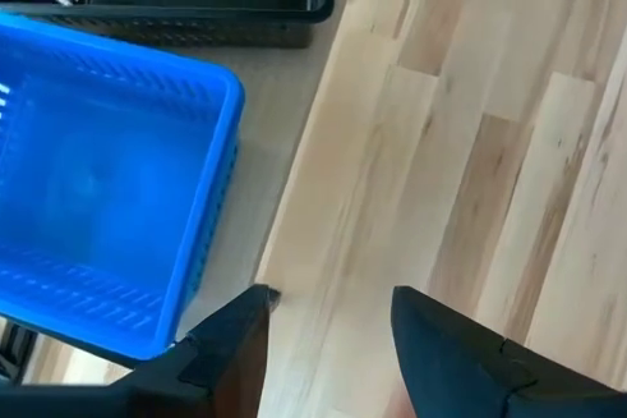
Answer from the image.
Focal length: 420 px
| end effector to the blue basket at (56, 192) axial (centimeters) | 11.4 |
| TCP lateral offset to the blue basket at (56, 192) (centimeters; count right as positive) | -13.9 |
